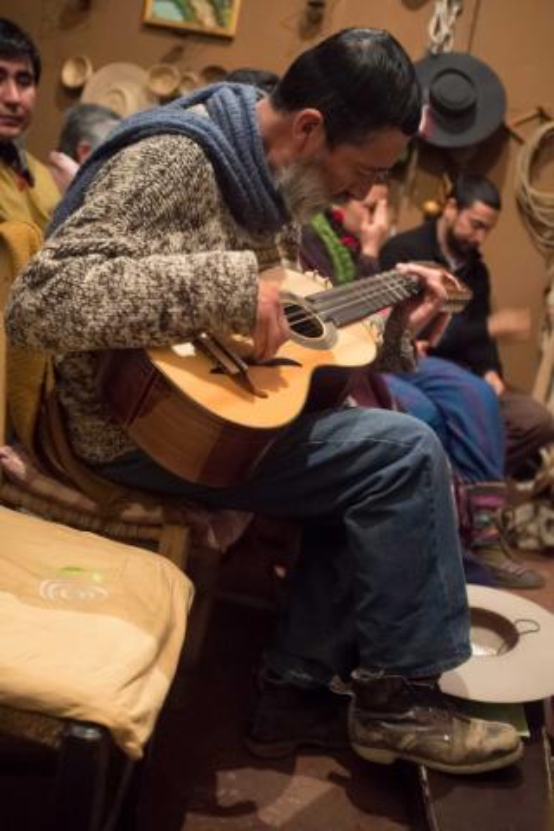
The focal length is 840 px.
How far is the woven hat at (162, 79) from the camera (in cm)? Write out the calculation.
Opposite edges: (164, 63), (164, 99)
True size ≈ 17.4 cm
Apparent size = 99 − 63 = 36 px
Distance from the camera = focal length × true size ÷ apparent size = 840 × 17.4 ÷ 36 = 406.0 cm
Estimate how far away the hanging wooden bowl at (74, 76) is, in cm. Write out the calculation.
Opposite edges: (76, 56), (76, 91)
True size ≈ 17.4 cm
Apparent size = 91 − 56 = 35 px
Distance from the camera = focal length × true size ÷ apparent size = 840 × 17.4 ÷ 35 = 417.6 cm
